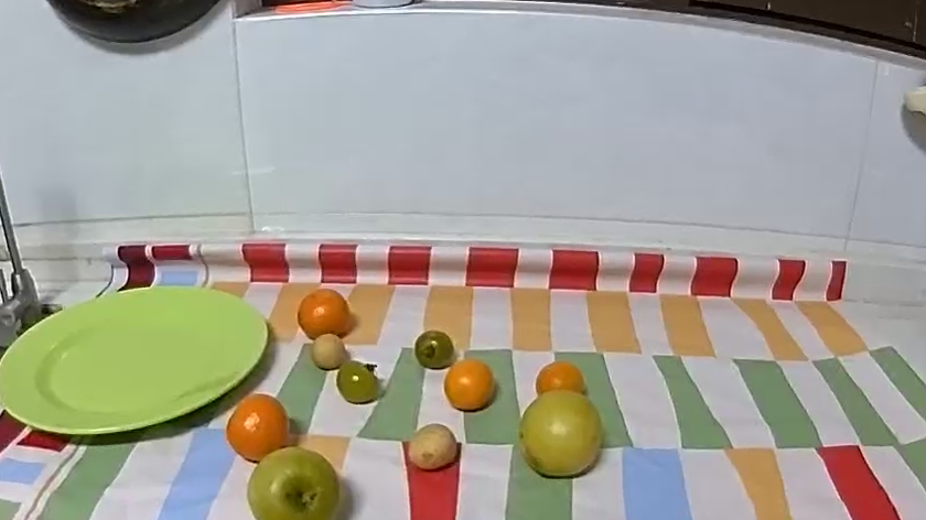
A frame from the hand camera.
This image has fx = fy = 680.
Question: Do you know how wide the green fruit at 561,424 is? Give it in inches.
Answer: approximately 1.9 in

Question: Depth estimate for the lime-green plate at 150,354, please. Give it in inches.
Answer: approximately 20.0 in

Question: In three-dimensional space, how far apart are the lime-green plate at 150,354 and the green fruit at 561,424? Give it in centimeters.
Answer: approximately 32.4 cm

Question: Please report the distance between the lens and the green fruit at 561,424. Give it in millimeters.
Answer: approximately 377 mm

